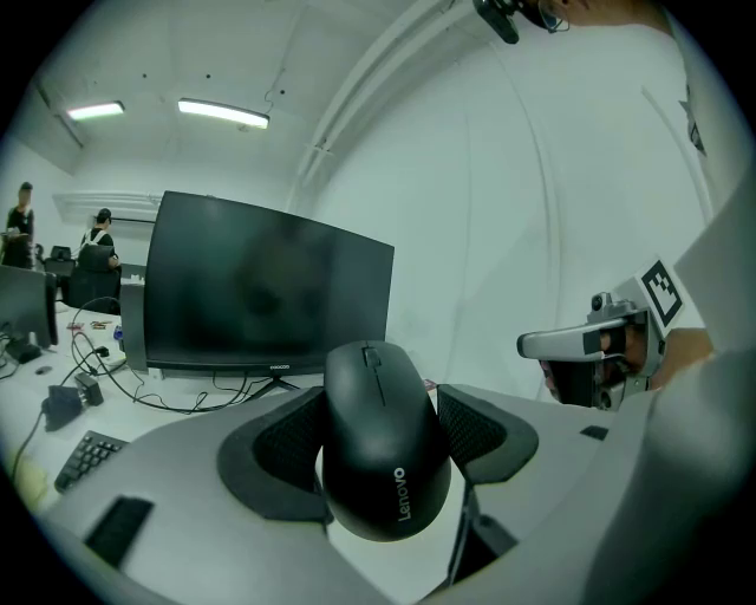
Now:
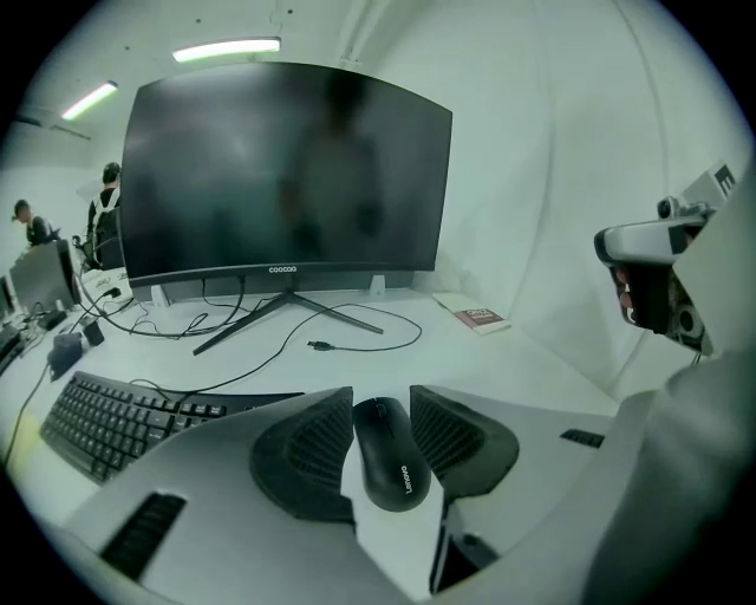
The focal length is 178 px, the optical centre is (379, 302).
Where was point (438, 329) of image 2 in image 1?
hidden
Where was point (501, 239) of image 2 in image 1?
[432, 326]
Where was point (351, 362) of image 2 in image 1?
hidden
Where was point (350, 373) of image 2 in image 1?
hidden
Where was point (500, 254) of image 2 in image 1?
[432, 337]
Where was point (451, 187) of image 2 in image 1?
[396, 283]
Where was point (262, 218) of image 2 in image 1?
[267, 333]
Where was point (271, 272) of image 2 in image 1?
[271, 369]
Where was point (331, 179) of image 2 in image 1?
[313, 307]
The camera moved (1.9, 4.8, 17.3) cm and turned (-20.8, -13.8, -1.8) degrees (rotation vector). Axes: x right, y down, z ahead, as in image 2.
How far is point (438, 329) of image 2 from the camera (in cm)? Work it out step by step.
Match in image 1: hidden, so can't triangulate
Depth: about 36.8 cm
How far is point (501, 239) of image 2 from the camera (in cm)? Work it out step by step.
Match in image 1: (432, 326)
Lens distortion: too large to triangulate
Depth: about 44.8 cm
